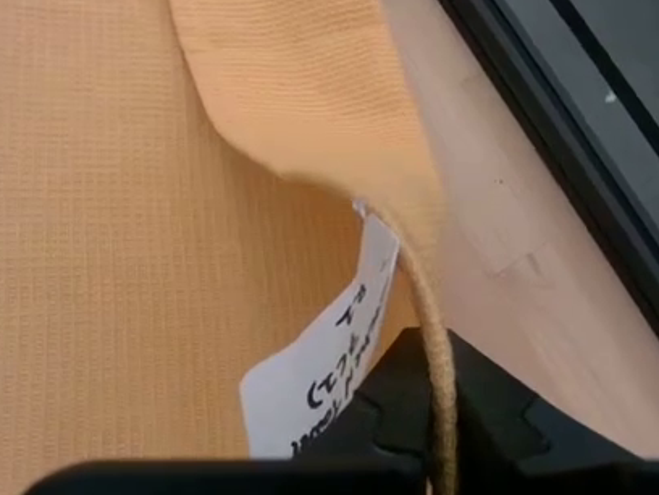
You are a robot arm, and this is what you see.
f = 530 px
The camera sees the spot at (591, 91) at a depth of 153 cm.
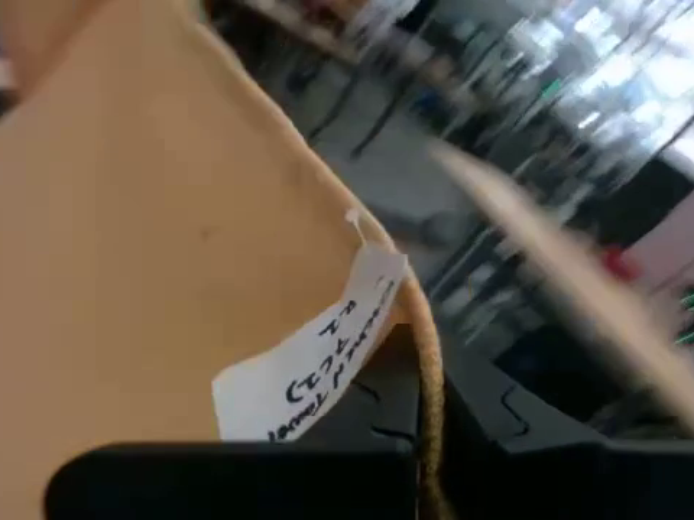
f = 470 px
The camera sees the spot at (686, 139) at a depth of 305 cm.
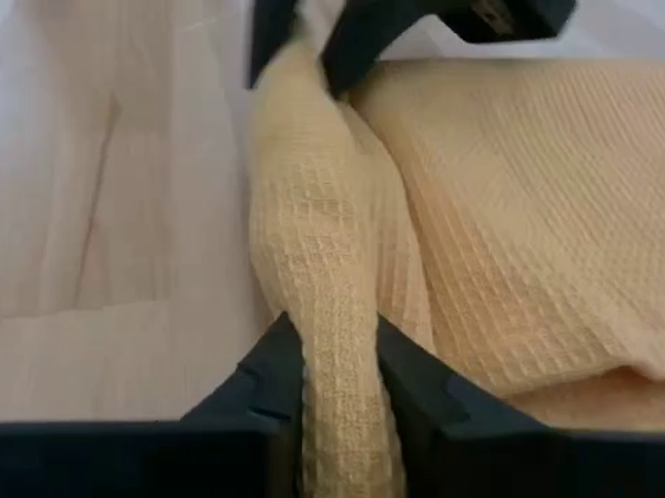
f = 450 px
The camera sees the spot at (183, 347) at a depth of 11 cm.
